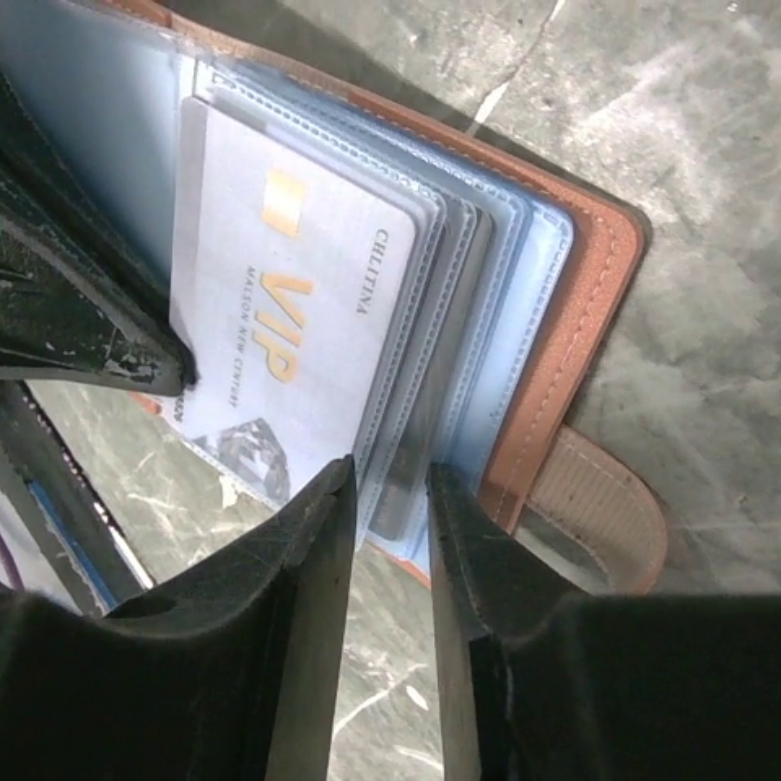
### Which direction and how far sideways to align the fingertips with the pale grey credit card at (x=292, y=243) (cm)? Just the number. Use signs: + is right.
-1.9

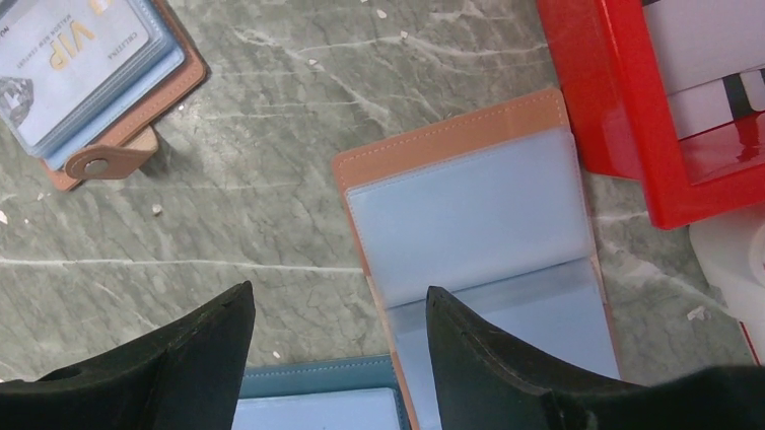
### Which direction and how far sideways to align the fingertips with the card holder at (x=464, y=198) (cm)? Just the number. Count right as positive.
5.2

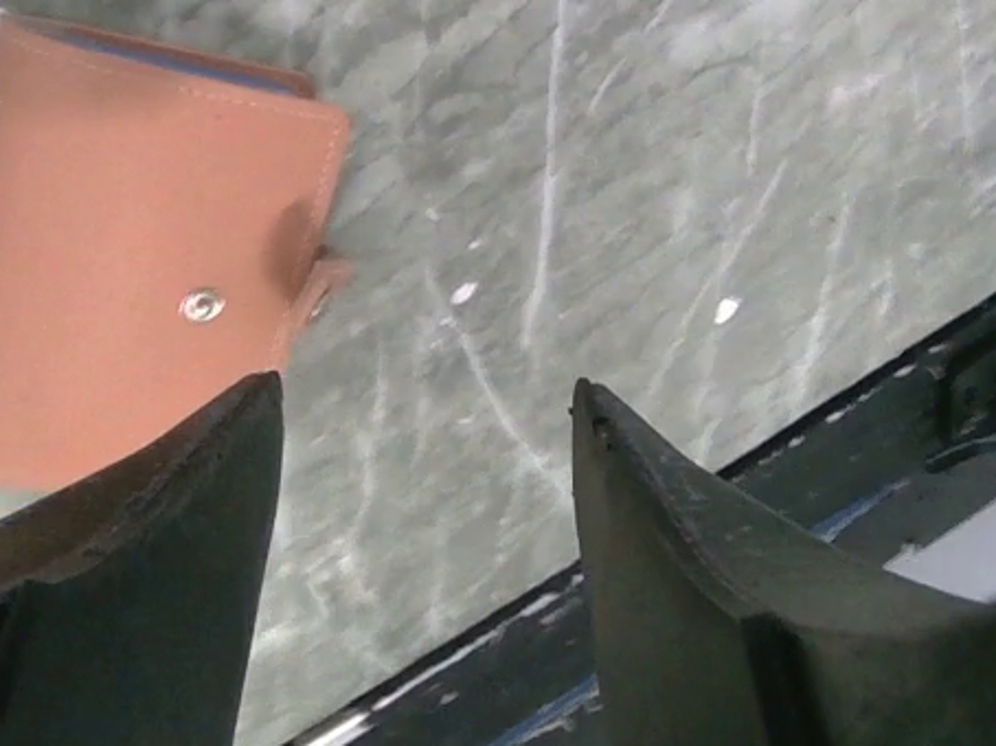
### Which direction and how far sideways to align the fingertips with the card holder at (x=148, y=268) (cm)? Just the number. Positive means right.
-6.5

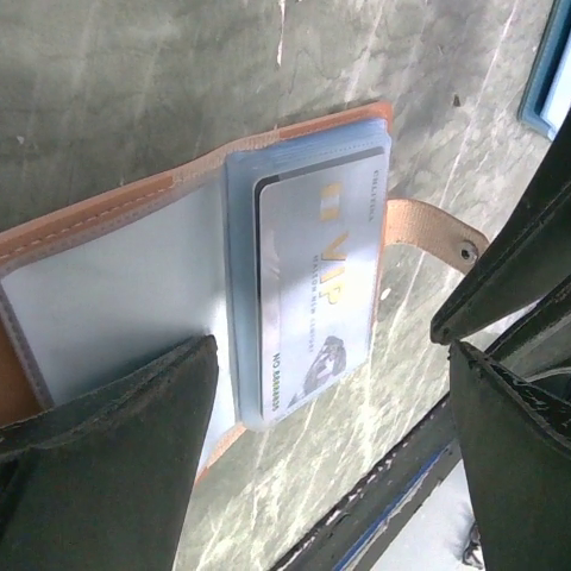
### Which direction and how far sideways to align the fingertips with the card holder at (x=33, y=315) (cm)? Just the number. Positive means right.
-5.6

